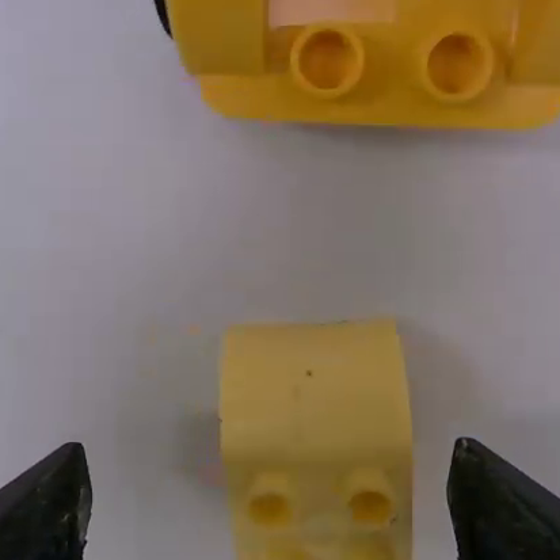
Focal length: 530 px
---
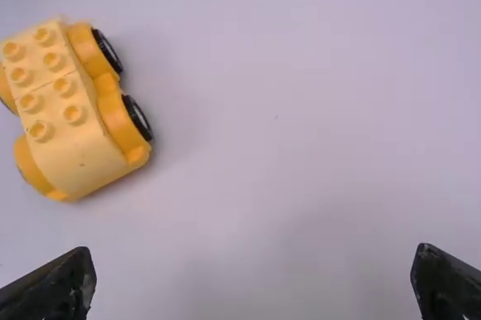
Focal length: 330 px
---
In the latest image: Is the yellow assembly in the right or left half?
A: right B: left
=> B: left
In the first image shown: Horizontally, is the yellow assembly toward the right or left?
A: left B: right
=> B: right
